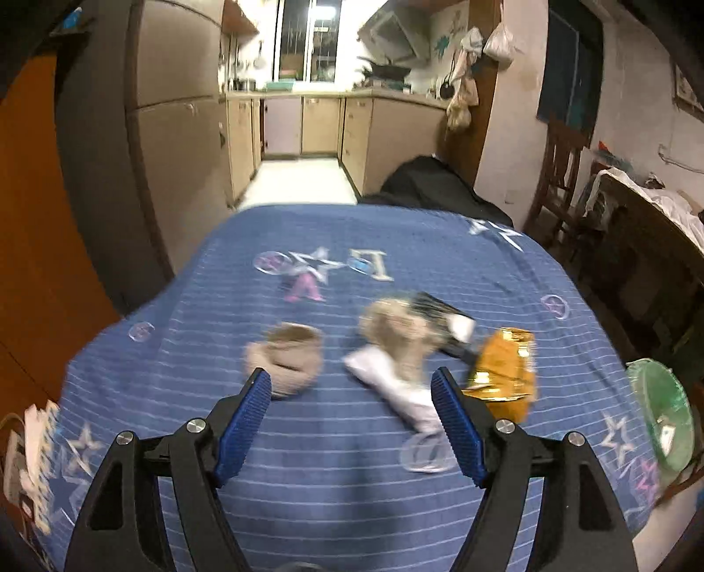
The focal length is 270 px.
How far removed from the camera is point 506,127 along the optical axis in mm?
1055

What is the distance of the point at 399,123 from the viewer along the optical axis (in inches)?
50.23

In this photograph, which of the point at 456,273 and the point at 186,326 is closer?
the point at 186,326

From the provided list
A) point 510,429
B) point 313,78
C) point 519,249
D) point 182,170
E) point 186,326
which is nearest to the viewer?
point 510,429

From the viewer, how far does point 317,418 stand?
0.184 meters

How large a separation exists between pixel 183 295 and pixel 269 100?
281.8cm

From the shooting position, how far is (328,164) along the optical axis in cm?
248.6

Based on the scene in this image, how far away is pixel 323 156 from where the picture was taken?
2648 millimetres

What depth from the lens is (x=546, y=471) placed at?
0.177ft

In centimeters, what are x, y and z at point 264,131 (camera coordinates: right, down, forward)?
(-91.2, -177.2, 234.6)

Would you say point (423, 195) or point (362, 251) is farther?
point (423, 195)

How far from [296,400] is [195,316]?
0.466ft

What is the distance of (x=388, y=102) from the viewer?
1.181m

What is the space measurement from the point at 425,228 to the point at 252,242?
0.853ft

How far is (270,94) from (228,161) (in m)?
1.484

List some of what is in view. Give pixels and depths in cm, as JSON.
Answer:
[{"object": "white wrapper", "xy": [398, 387], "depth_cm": 18.8}, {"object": "tan wad", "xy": [394, 331], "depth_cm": 20.4}, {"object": "black packet", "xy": [440, 310], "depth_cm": 24.6}, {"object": "blue star tablecloth", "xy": [335, 497], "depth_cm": 14.1}, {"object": "orange foil bag", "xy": [506, 368], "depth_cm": 18.2}, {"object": "fridge", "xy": [172, 145], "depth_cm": 56.6}]

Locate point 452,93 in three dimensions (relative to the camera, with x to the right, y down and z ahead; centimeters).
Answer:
(61.2, -124.5, 119.6)

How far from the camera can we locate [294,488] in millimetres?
144
